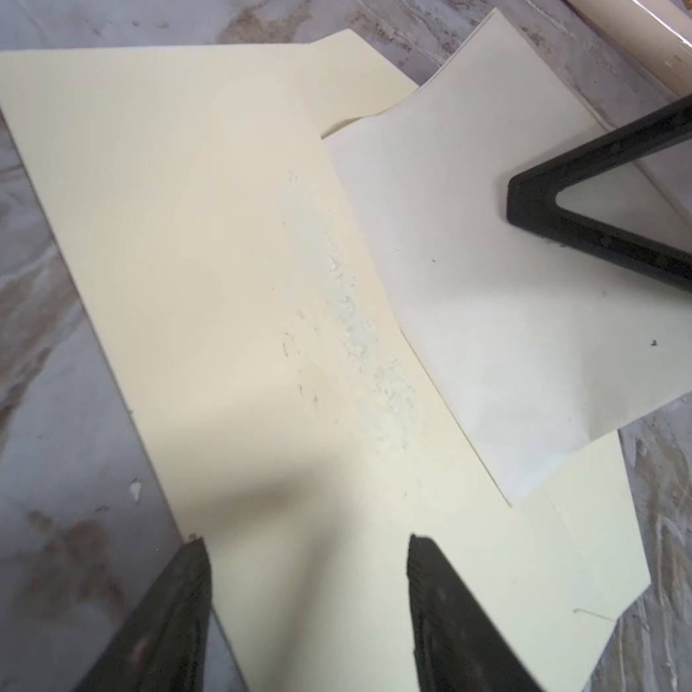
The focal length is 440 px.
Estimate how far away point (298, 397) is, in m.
0.12
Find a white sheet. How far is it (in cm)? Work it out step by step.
Position in the image: (553, 343)
Edges: (431, 79), (645, 414)
Span in the image = √((645 - 431)² + (414 - 79)²) = 398 px
Actual span ≈ 13.0 cm
Depth = focal length × actual span / span in the image = 440 × 13.0 / 398 = 14.4 cm
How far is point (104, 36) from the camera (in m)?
0.13
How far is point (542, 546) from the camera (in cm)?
14.1
